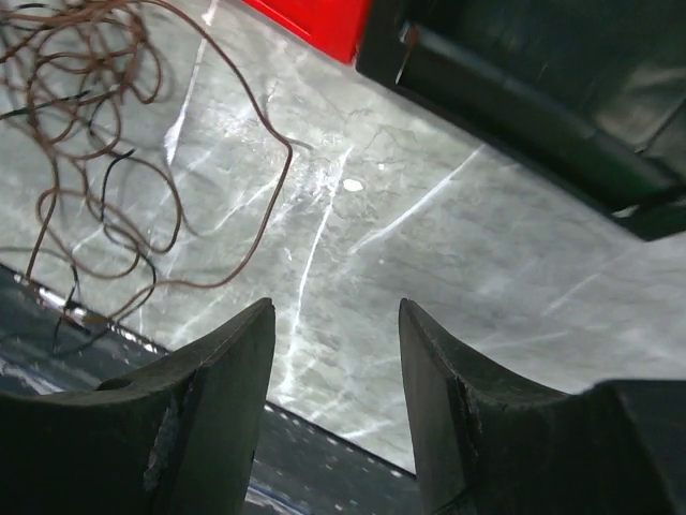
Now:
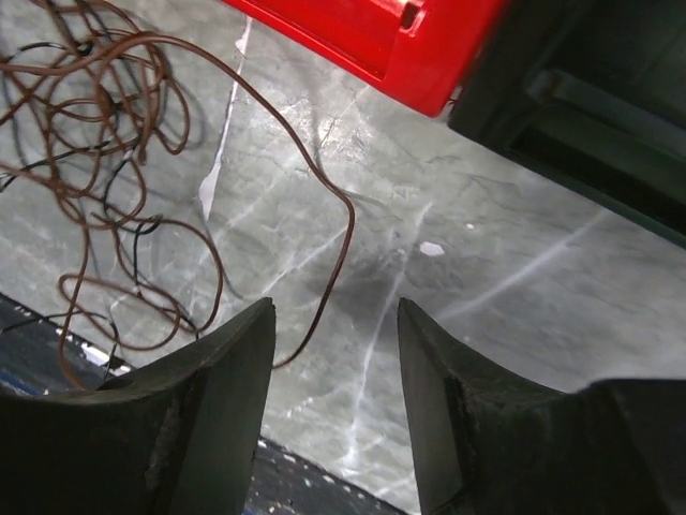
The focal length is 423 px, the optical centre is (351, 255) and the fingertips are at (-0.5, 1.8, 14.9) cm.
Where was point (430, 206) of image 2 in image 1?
[351, 149]
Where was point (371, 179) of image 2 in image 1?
[306, 128]
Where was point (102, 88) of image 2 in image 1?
[87, 46]
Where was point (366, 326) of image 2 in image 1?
[301, 255]
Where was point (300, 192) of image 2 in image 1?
[250, 139]
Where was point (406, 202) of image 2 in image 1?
[333, 146]
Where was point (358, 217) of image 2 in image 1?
[295, 158]
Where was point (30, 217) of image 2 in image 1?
[2, 164]
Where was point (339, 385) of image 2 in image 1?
[278, 312]
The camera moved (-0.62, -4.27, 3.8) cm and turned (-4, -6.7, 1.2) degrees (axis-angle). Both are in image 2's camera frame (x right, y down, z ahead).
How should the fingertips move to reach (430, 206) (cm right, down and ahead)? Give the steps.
Same point in image 1: (351, 149)
Lens distortion: small
Without the rotation = (351, 149) rotated by (4, 6.7, -1.2) degrees = (399, 116)
Disparity in y = 116 - 206 = -90 px
Pixels from centre = 116 - 255 = -139 px
Depth = (focal length * move down - pixels from centre * move ahead) / disparity = (423 * (-4.27) - (-139) * 3.8) / (-90) = (-1806.21 - (-528.2)) / (-90) = -1278.01 / (-90) = 14.2 cm
Right of the camera = (x - centre x) * depth / focal length = (430 - 351) * 14.2 / 423 = 2.7 cm
Down from the camera = (y - centre y) * depth / focal length = (206 - 255) * 14.2 / 423 = -1.6 cm
Offset = (right, down, depth) - fingertips = (2.7, -1.6, 14.2) - (-0.5, 1.8, 14.9) = (3.2, -3.4, -0.7) cm
Between the fingers? no
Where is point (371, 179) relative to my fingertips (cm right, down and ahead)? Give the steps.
Same point in image 1: (306, 128)
Lens distortion: small
Without the rotation = (306, 128) rotated by (4, 6.7, -1.2) degrees = (352, 96)
Disparity in y = 96 - 179 = -83 px
Pixels from centre = 96 - 255 = -159 px
Depth = (focal length * move down - pixels from centre * move ahead) / disparity = (423 * (-4.27) - (-159) * 3.8) / (-83) = (-1806.21 - (-604.2)) / (-83) = -1202.01 / (-83) = 14.5 cm
Right of the camera = (x - centre x) * depth / focal length = (371 - 351) * 14.5 / 423 = 0.7 cm
Down from the camera = (y - centre y) * depth / focal length = (179 - 255) * 14.5 / 423 = -2.6 cm
Offset = (right, down, depth) - fingertips = (0.7, -2.6, 14.5) - (-0.5, 1.8, 14.9) = (1.2, -4.4, -0.4) cm
Between the fingers? no
